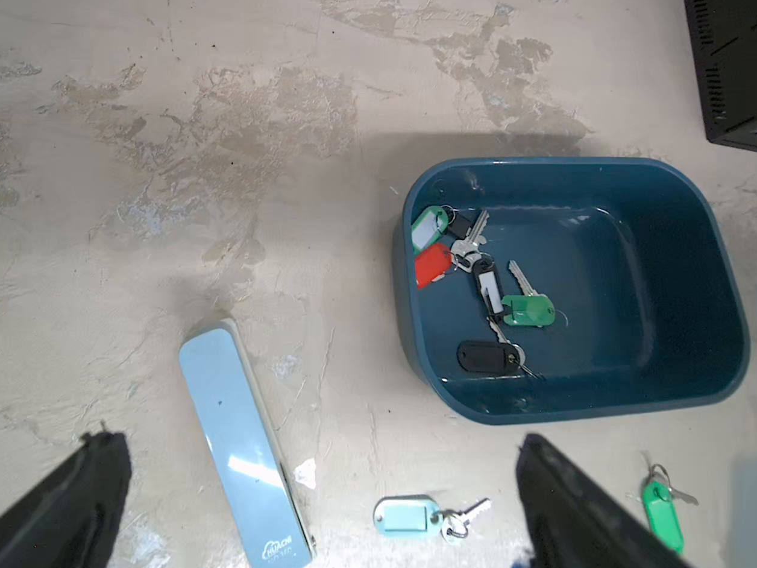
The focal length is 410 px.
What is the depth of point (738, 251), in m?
0.374
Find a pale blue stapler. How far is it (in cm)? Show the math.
Position in the image: (245, 448)
Edge pixels: (215, 465), (276, 444)
Size in pixels = √((276 − 215)² + (465 − 444)²) = 65 px
True size ≈ 3.5 cm
Distance from the camera = focal length × true size ÷ size in pixels = 410 × 3.5 ÷ 65 = 22.1 cm
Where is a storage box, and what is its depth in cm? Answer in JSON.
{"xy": [639, 273], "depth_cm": 35.2}
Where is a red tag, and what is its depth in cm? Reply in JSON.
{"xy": [434, 265], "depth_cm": 32.5}
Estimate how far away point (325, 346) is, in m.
0.306
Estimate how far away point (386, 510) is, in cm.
28.3
